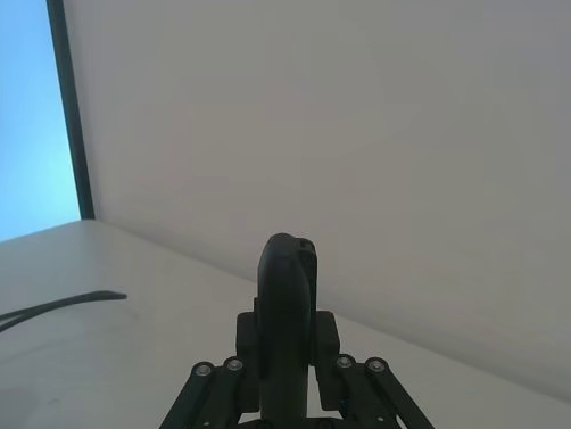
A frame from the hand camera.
Between the spot at <421, 315> and the spot at <98, 118>, the one lying at greater depth is the spot at <98, 118>.
Of the spot at <63, 65> and the spot at <204, 116>, the shallower in depth is the spot at <204, 116>.
The z-distance from the camera to the spot at <222, 220> is 54.9 cm.
The z-distance from the camera to the spot at <131, 351> is 37.6 cm.
As the crow flies, the spot at <222, 220> to the spot at <63, 65> is 36.7 cm.
Relative to the camera, the spot at <403, 98> sits at a depth of 37.8 cm.
Taking depth into account, the spot at <131, 351> and the spot at <98, 118> are 41.3 cm apart.
